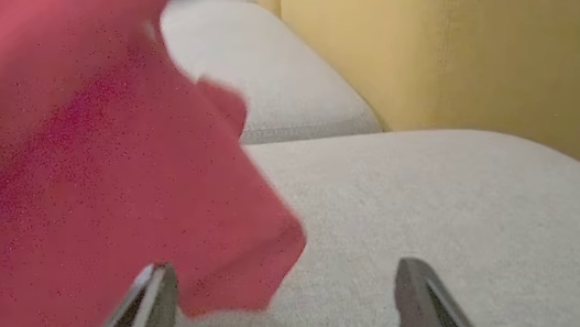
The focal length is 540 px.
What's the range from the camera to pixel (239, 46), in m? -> Close to 0.991 metres.
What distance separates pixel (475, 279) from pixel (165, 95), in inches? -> That's roughly 8.2 inches.
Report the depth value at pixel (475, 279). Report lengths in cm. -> Approximately 30.3 centimetres.
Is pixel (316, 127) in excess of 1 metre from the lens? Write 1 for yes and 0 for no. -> 0
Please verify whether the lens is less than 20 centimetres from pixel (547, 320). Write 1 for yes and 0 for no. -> 0
